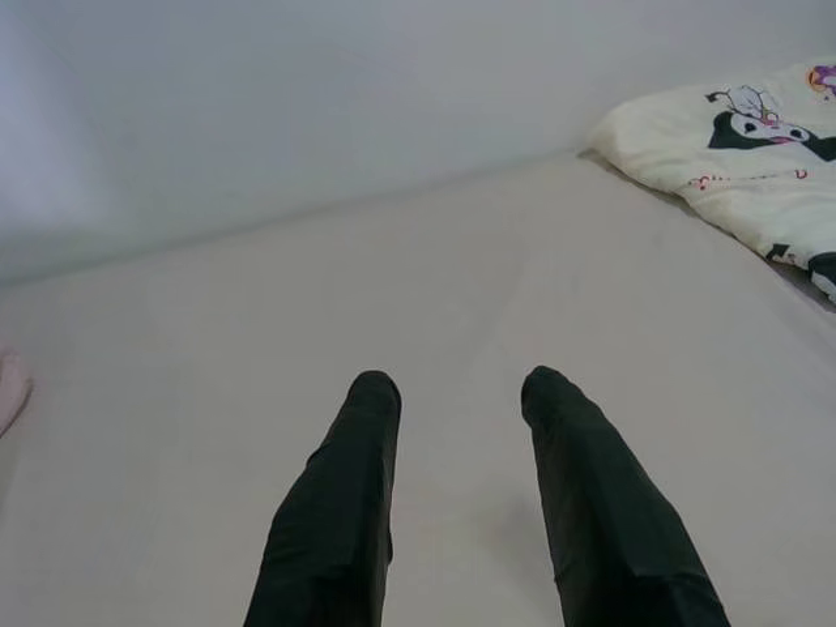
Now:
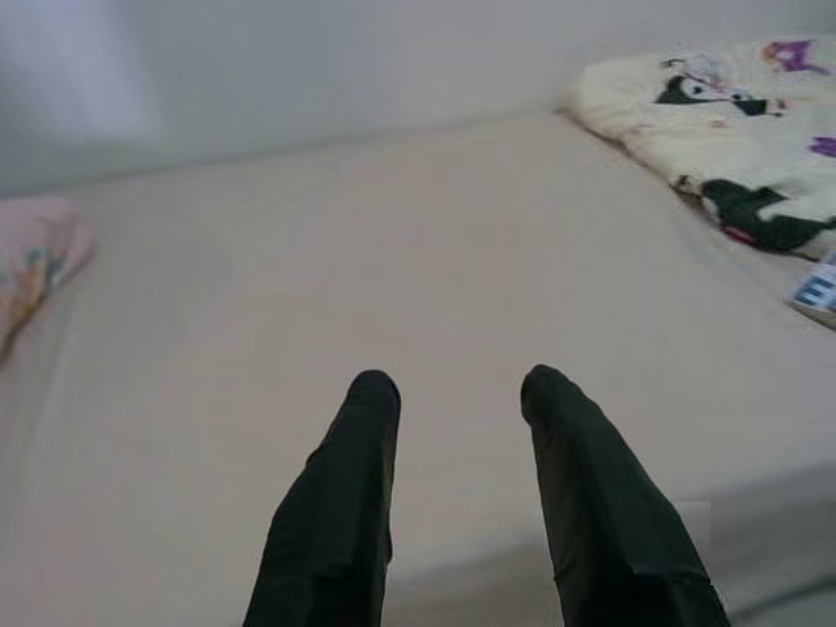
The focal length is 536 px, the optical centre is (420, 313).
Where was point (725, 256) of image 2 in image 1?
out of view
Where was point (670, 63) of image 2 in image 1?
[713, 97]
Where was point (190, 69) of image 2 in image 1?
[145, 136]
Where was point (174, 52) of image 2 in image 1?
[123, 116]
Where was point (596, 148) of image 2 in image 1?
[648, 204]
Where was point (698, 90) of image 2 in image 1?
[750, 128]
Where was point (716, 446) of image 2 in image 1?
out of view
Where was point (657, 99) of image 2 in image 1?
[711, 142]
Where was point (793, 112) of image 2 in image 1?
out of view
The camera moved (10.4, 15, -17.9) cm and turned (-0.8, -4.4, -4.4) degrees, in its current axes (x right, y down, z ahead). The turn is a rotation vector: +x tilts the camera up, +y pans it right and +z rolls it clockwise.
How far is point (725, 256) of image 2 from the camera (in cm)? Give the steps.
Same point in image 1: out of view, so can't triangulate
Depth ≈ 69.9 cm
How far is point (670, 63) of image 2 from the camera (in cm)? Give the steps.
Same point in image 1: (713, 97)
Lens distortion: small
With the camera's turn undone = (713, 97) rotated by (0.8, 4.4, 4.4) degrees = (788, 104)
Disparity in x = 788 - 670 = 118 px
Pixels from centre = 788 - 420 = 368 px
Depth = (focal length * move right - pixels from centre * move ahead) / disparity = (536 * 10.4 - 368 * (-17.9)) / 118 = (5574.4 - (-6587.2)) / 118 = 12161.6 / 118 = 103.1 cm
